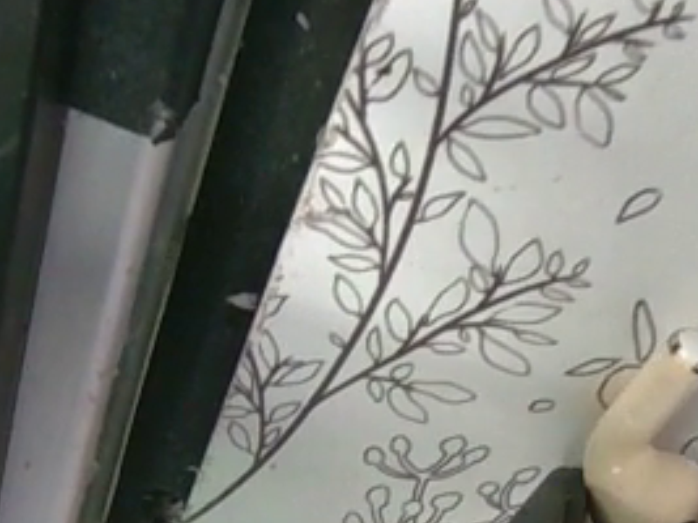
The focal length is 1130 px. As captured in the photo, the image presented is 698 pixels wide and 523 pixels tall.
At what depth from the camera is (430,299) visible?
0.133 m

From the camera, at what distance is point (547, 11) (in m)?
0.109

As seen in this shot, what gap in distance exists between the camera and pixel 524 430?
14.3cm

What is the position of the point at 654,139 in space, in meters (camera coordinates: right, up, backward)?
(0.031, 0.013, -0.115)

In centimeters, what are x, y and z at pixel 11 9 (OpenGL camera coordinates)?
(-2.8, 2.2, -11.1)

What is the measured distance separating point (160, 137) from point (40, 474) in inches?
2.32

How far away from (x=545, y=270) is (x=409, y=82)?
0.027 m

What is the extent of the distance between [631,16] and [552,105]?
0.012 m

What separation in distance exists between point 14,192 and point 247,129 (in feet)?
0.075

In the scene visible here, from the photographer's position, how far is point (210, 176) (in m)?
0.130

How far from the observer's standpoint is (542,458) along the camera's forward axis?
14.6cm

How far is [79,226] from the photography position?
134 millimetres

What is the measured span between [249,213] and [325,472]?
0.041 m

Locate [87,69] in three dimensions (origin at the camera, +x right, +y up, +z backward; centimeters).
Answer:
(-2.4, 1.8, -12.2)

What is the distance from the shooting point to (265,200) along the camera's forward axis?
130 mm

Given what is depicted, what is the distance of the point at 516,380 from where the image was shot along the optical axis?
0.453ft

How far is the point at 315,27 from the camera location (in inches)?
4.59
